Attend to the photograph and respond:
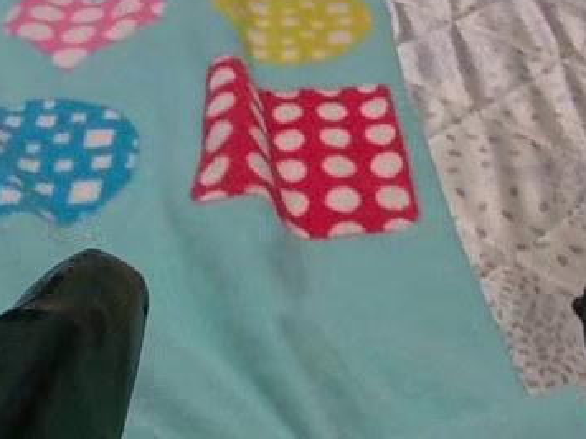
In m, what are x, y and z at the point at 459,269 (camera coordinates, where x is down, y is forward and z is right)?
(0.026, 0.335, 0.085)

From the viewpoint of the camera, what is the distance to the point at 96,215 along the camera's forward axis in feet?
1.208

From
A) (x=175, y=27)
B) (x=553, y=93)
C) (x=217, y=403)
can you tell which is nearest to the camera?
(x=217, y=403)

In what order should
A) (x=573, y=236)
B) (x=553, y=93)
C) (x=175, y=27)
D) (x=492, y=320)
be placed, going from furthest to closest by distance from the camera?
1. (x=175, y=27)
2. (x=553, y=93)
3. (x=573, y=236)
4. (x=492, y=320)

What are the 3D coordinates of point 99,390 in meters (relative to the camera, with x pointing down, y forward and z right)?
(0.021, 0.081, -0.024)

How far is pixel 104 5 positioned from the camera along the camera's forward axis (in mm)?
566

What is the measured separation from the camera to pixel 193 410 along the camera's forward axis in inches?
10.52

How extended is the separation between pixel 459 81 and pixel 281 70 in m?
0.128

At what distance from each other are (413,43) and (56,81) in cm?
26.6

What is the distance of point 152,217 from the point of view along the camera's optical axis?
36.5 centimetres

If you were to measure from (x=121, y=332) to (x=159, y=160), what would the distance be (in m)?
0.321

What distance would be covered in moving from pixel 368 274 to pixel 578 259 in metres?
0.112

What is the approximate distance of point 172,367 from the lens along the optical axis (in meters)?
0.284

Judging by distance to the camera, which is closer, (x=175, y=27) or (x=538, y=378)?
(x=538, y=378)

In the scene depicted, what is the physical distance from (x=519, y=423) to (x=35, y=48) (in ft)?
1.425

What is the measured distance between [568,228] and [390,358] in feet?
0.468

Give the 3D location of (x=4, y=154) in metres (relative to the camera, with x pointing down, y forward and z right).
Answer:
(-0.038, 0.406, -0.172)

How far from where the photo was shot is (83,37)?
52.7 centimetres

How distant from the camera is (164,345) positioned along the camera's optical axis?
0.295m

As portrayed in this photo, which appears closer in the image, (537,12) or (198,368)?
(198,368)

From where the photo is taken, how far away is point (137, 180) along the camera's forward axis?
1.278 ft

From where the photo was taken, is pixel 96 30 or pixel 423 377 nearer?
pixel 423 377

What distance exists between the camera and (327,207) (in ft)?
1.224
